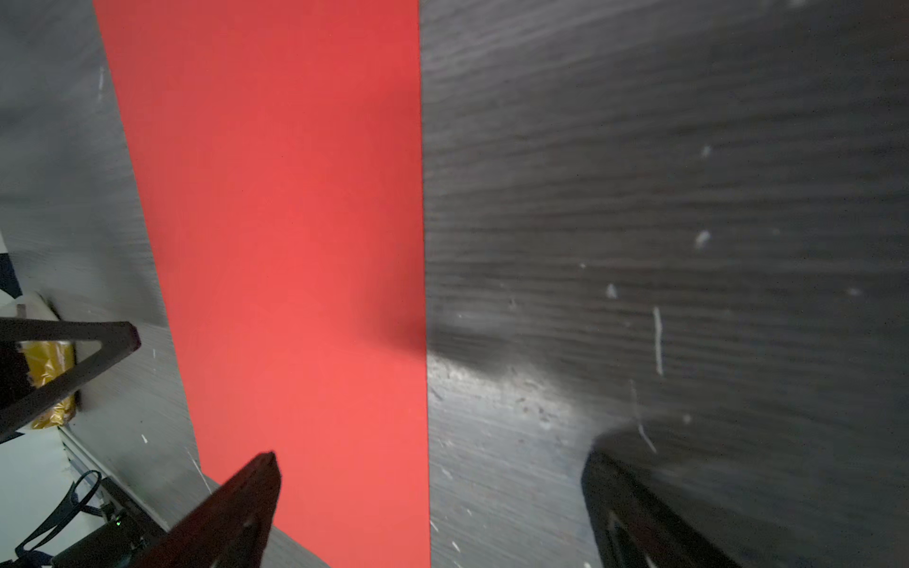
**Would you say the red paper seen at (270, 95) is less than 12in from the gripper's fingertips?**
yes

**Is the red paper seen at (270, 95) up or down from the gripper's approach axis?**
up

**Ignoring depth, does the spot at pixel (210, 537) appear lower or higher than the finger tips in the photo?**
lower

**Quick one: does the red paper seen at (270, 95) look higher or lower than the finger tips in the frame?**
higher

